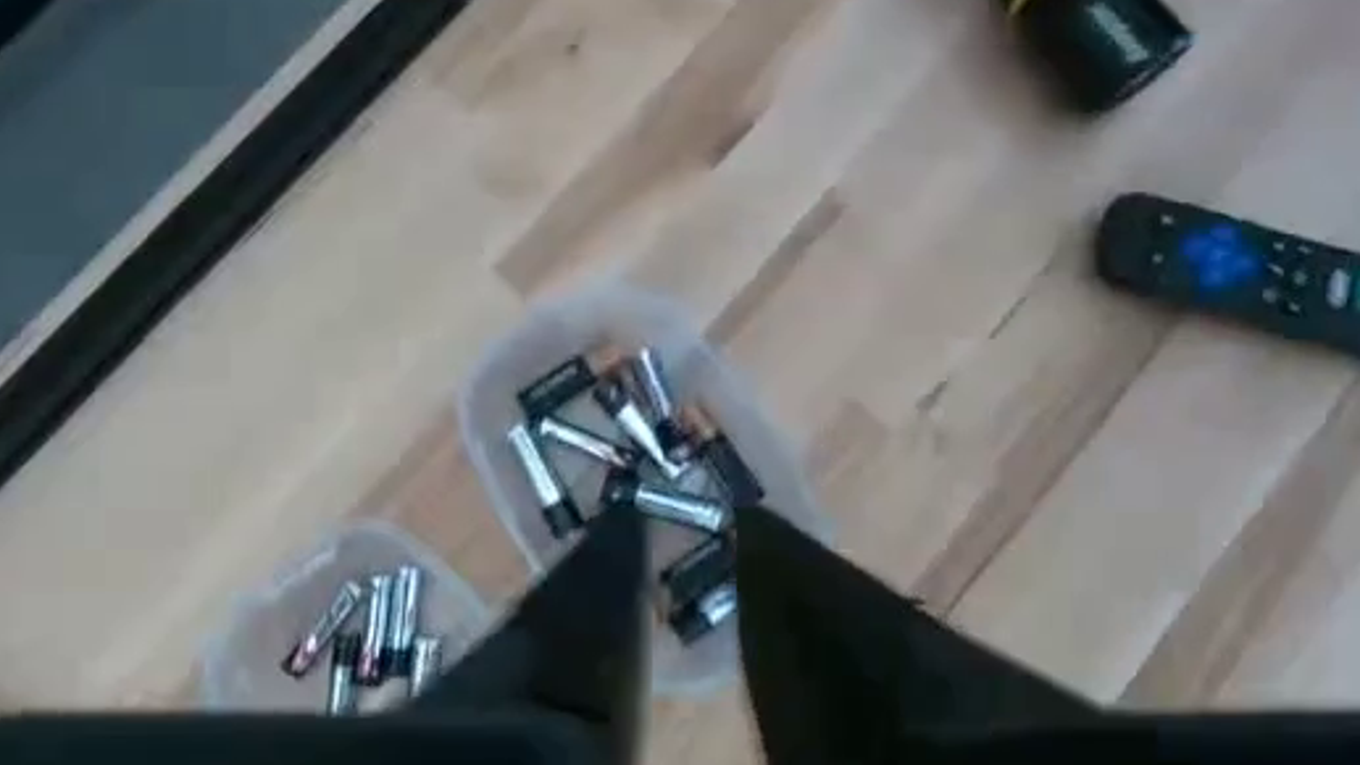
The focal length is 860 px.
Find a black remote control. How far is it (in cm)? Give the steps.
Position in the image: (1203, 261)
Endpoints: (1262, 327), (1288, 236)
Apparent size = sqrt((1288 - 1262)^2 + (327 - 236)^2) = 95 px
Actual size: about 3.9 cm
Depth = focal length * actual size / apparent size = 860 * 3.9 / 95 = 35.3 cm
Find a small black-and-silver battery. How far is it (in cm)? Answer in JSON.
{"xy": [561, 513], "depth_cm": 34.2}
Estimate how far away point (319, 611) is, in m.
0.35
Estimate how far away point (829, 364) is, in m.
0.36
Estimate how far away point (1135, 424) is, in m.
0.35
